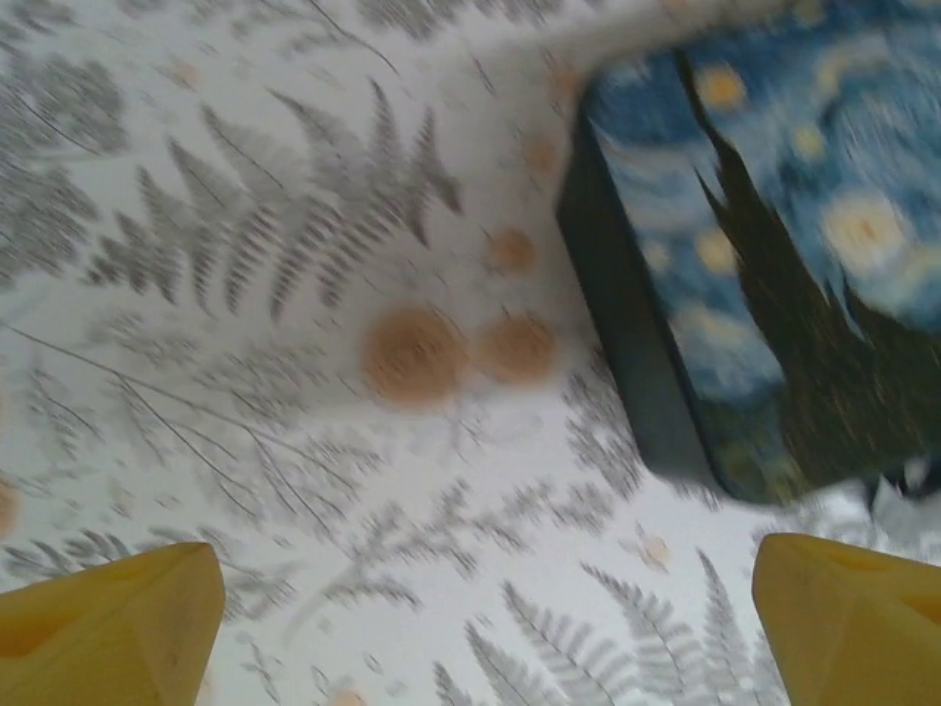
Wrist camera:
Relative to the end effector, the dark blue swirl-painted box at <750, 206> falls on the right.
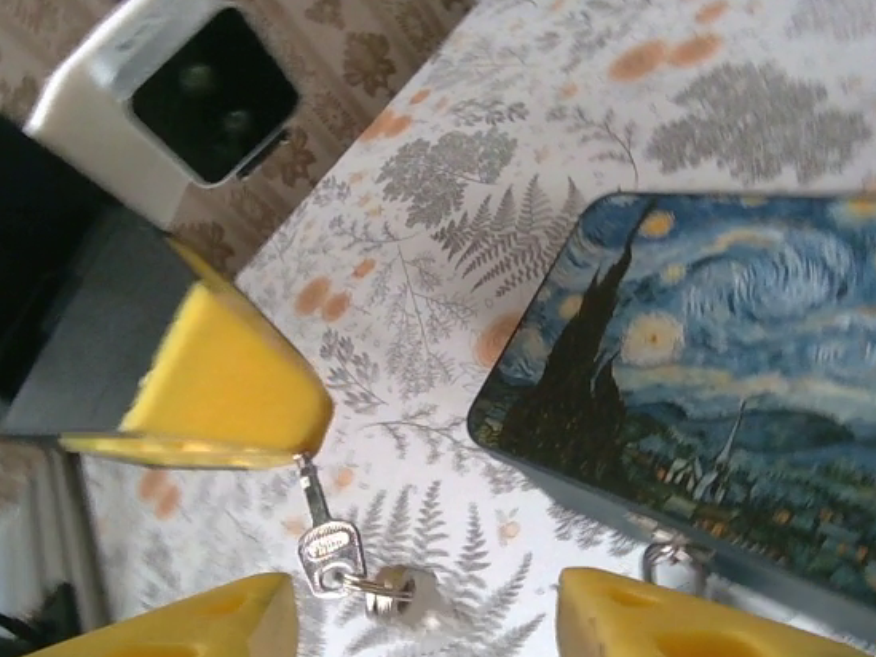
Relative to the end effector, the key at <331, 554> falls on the left.
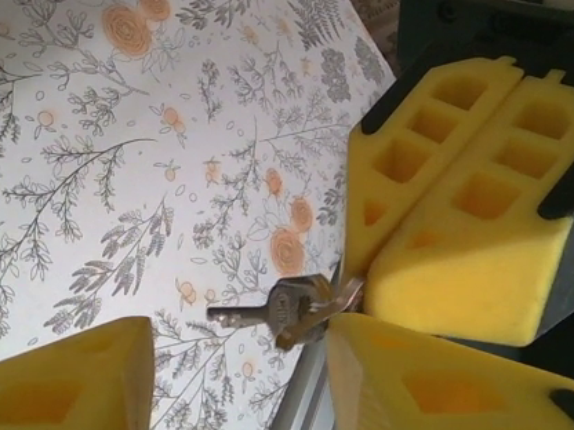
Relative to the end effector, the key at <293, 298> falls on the right.
